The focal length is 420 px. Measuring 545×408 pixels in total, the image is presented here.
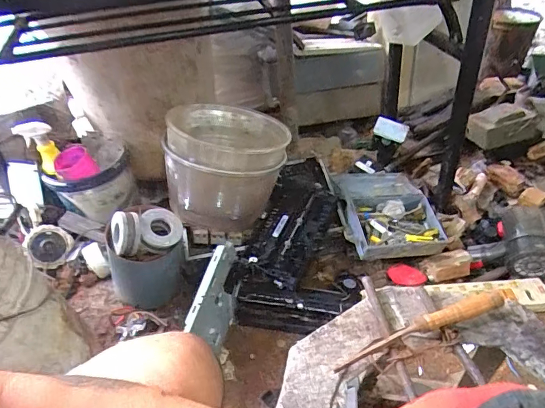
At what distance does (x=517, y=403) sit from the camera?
0.272 metres

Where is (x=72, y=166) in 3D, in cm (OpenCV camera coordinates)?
(-49.7, -9.4, 103.9)

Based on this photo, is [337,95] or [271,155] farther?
[337,95]

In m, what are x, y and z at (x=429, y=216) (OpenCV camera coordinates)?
(0.398, 0.033, 1.056)

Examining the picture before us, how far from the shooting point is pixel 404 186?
1.093 meters

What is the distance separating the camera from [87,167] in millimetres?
1055

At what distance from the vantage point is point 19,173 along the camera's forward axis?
3.514 ft

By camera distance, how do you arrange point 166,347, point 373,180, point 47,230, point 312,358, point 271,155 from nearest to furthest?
point 166,347 < point 312,358 < point 271,155 < point 47,230 < point 373,180

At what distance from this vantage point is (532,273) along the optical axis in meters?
0.916

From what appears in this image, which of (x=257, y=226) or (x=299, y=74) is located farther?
(x=299, y=74)

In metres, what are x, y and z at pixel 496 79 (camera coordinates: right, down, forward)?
(0.909, -0.504, 1.684)

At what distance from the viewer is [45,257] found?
1.003 meters

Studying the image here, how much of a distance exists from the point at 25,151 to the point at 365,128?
40.77 inches

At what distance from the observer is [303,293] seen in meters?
0.940

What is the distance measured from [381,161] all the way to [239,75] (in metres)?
0.603

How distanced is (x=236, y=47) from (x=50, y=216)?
0.778 meters

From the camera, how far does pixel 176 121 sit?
1.043 m

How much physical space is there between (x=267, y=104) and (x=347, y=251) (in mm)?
816

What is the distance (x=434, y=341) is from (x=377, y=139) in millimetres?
930

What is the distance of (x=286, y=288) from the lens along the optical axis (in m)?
0.943

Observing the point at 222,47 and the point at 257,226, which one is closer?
the point at 257,226

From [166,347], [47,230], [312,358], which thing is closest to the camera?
[166,347]

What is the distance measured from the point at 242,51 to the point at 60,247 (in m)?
0.847
